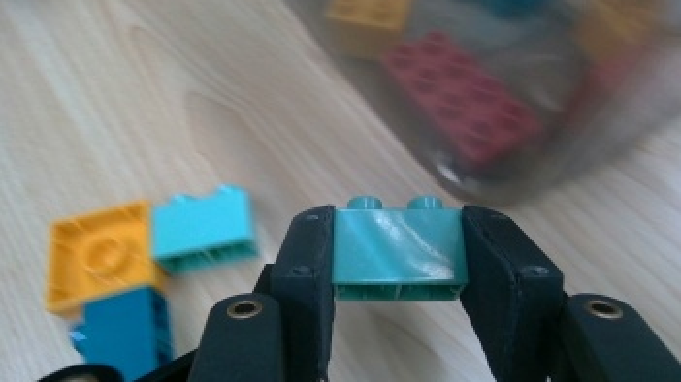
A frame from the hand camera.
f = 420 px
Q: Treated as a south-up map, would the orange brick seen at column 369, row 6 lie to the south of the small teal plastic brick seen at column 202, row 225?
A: Yes
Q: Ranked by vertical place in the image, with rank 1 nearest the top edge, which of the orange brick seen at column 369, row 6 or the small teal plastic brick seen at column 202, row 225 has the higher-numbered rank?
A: The small teal plastic brick
